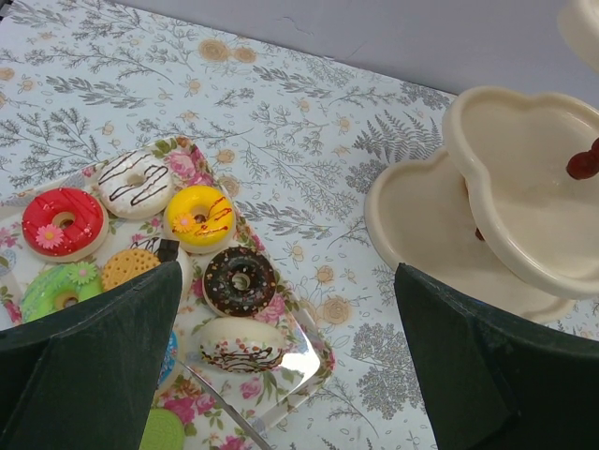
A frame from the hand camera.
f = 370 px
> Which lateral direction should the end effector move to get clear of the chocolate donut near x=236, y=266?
right
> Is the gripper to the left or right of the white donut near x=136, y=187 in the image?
right
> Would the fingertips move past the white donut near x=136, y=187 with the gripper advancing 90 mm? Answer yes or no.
no
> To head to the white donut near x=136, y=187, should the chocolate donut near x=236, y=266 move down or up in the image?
up
